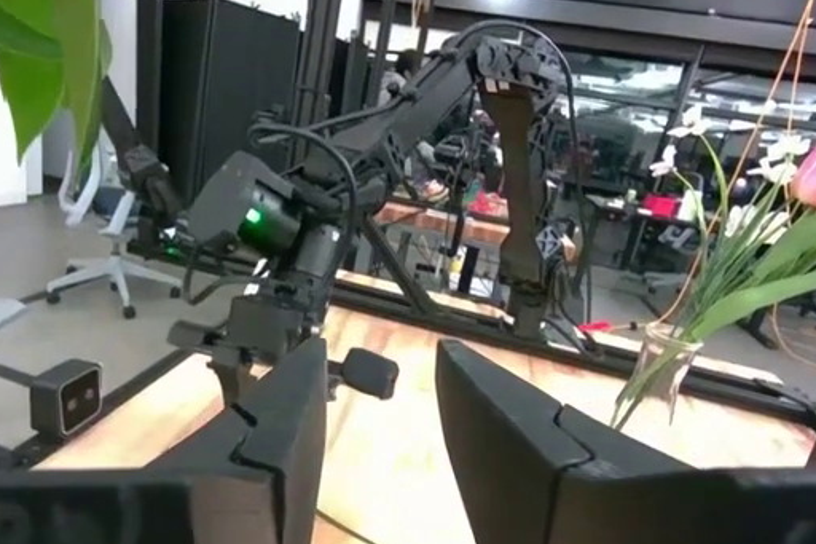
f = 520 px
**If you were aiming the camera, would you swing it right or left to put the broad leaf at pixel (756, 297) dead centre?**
right

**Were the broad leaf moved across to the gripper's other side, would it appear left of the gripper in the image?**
yes

